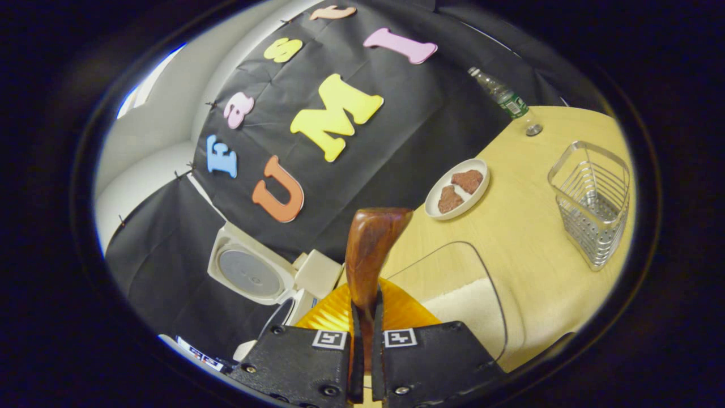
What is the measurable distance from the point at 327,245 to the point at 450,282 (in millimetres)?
681

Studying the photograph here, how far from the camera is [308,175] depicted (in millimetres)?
752

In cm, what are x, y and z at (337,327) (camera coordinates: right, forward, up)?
(-1.3, 7.3, -6.9)

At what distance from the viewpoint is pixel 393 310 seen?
3.42 inches

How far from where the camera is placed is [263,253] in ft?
1.119

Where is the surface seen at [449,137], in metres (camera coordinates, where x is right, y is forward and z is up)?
(0.303, 0.552, 0.282)

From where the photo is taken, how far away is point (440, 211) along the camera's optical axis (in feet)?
1.404

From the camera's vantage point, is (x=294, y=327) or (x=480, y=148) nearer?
(x=294, y=327)

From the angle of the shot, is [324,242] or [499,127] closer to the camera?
[499,127]

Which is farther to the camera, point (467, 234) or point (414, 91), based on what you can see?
point (414, 91)

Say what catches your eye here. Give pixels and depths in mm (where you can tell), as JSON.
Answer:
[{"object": "plastic bottle", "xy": [501, 97]}, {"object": "wooden spoon", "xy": [370, 249], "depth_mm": 89}, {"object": "white plate", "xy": [457, 188], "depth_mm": 444}, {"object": "wire chopstick holder", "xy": [591, 204]}]

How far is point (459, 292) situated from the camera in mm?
210

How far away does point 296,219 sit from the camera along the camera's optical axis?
0.832 m

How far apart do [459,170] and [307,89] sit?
706 millimetres

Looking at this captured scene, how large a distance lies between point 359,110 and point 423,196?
445mm

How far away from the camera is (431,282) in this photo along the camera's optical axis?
0.283 meters

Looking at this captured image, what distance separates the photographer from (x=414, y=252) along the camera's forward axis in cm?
41.9

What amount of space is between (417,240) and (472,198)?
189mm
